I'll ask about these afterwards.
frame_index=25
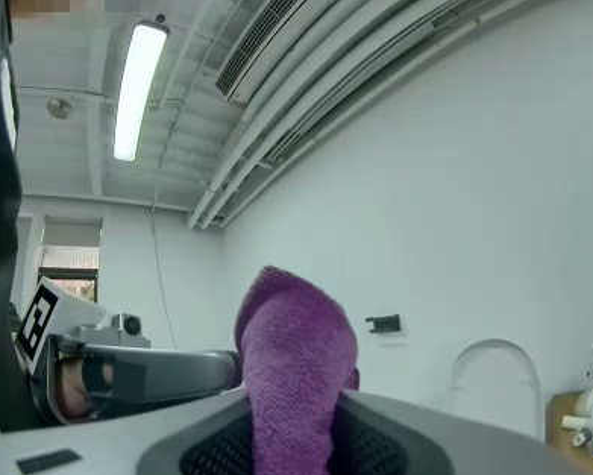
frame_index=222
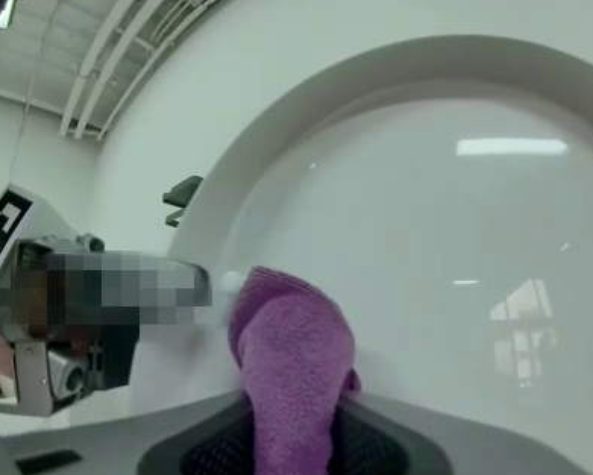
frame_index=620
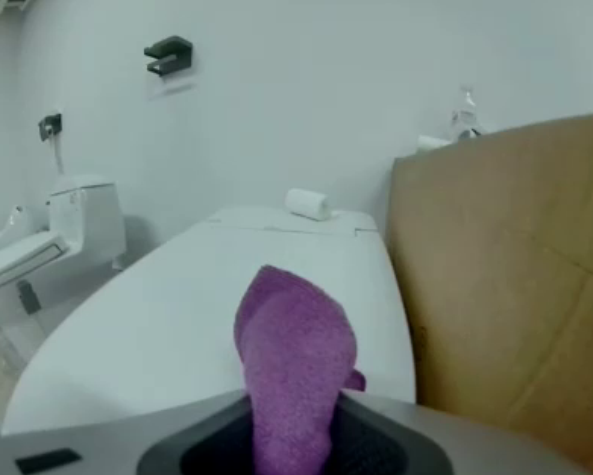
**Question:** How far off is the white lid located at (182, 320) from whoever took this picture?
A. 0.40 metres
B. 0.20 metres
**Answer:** B

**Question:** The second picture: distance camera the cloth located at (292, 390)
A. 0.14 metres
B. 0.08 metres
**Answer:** B

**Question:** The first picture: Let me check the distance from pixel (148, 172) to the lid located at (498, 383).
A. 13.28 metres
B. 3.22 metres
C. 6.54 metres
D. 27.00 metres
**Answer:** B

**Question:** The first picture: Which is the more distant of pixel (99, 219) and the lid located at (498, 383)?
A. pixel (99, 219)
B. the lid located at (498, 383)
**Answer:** A

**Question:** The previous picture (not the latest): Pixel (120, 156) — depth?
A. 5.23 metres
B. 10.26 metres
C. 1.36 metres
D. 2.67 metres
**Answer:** C

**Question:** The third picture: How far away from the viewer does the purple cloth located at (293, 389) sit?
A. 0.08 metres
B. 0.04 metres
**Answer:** A

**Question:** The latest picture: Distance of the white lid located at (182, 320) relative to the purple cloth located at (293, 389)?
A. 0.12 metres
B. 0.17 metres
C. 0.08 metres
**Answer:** B

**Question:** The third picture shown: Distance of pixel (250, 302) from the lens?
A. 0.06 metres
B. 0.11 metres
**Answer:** B

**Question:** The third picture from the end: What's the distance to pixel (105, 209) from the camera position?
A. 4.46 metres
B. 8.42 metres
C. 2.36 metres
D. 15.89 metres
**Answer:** C

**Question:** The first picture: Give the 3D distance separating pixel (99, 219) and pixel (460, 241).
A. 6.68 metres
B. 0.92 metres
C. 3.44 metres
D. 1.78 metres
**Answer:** C

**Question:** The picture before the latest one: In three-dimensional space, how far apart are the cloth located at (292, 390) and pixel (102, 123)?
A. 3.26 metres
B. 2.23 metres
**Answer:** A

